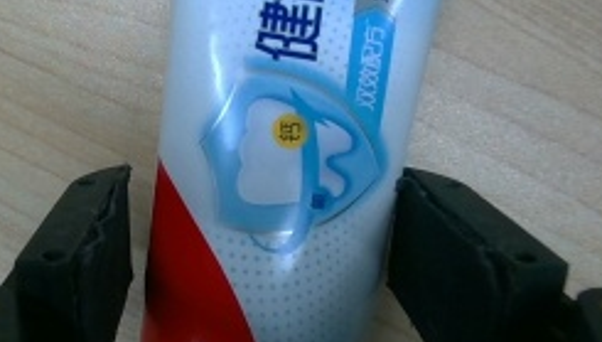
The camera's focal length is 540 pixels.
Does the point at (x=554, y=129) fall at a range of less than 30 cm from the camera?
yes
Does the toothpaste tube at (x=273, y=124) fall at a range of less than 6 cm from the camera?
no
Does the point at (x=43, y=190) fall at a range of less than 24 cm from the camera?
yes
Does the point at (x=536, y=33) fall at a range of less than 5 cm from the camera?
no
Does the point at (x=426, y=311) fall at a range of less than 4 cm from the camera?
no
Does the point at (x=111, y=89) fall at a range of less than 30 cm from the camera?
yes
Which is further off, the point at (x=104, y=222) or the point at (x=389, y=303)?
From the camera's viewpoint, the farther of the point at (x=104, y=222) and the point at (x=389, y=303) is the point at (x=389, y=303).
